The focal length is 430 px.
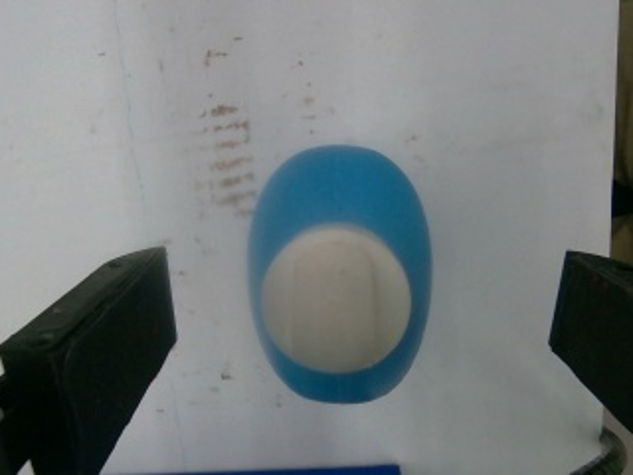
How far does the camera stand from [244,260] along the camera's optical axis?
27.8 cm

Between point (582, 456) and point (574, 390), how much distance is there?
4.6 centimetres

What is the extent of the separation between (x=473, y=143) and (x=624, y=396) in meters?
0.201

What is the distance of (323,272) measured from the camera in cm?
8.6

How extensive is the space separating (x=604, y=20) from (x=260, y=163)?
0.694 ft

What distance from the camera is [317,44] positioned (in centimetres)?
25.1

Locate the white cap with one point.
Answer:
[337, 301]

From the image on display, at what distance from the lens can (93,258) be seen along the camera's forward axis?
0.281 m

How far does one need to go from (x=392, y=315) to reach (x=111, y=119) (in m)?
0.244

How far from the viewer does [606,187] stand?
0.249 m

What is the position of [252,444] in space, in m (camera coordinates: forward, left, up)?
(0.291, 0.044, -0.141)

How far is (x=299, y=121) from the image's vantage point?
0.850 feet

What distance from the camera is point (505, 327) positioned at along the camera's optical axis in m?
0.260

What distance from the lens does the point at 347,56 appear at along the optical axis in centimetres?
25.1

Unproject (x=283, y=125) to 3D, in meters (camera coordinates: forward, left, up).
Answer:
(0.261, 0.020, 0.068)
